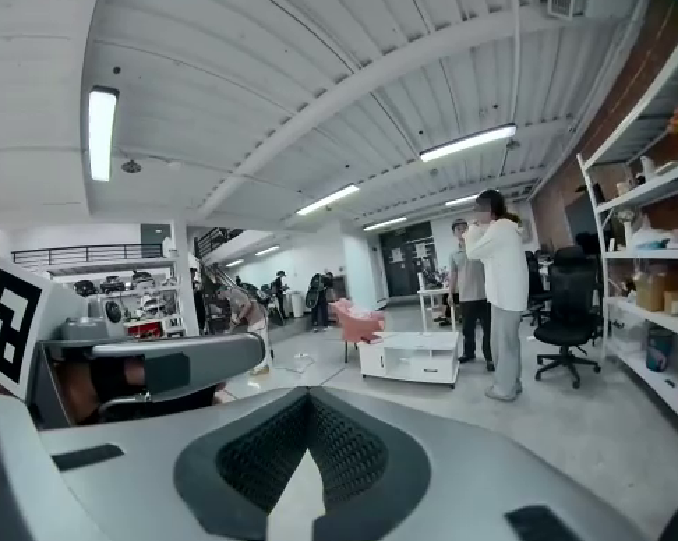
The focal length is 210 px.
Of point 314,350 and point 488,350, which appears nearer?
point 488,350

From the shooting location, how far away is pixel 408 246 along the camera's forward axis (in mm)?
5685

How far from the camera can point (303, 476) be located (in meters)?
0.934

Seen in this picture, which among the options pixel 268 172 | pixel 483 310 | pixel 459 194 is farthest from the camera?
pixel 459 194

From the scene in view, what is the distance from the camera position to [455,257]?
7.263ft

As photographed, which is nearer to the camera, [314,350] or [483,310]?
[483,310]

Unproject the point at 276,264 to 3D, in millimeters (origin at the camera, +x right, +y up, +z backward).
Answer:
(-1725, 190, -5736)

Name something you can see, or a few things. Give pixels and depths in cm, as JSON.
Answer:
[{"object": "low white cabinet", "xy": [416, 357], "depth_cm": 191.8}]

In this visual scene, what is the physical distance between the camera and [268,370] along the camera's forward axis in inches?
107.61

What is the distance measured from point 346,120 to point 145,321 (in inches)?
139.33

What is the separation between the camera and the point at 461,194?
463.8cm

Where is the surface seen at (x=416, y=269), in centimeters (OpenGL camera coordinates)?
(207.0, 3.4, -558.2)

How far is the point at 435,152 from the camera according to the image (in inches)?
94.17

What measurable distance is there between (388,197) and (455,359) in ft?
12.940

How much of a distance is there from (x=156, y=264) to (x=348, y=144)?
10.579 ft

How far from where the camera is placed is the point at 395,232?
5826 mm

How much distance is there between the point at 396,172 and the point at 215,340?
3.926 metres

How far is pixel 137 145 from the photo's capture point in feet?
4.956
